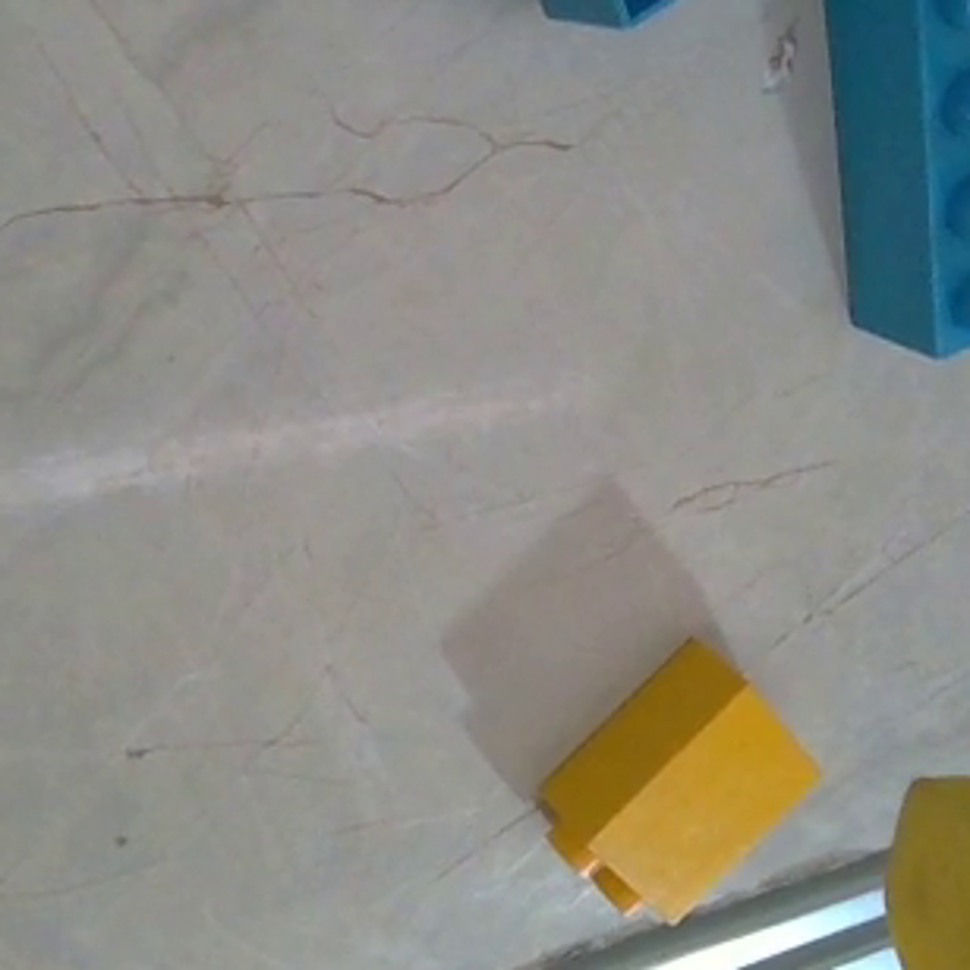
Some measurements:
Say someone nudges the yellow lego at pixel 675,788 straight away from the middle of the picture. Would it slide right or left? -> right
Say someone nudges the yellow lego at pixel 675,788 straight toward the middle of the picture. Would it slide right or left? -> left
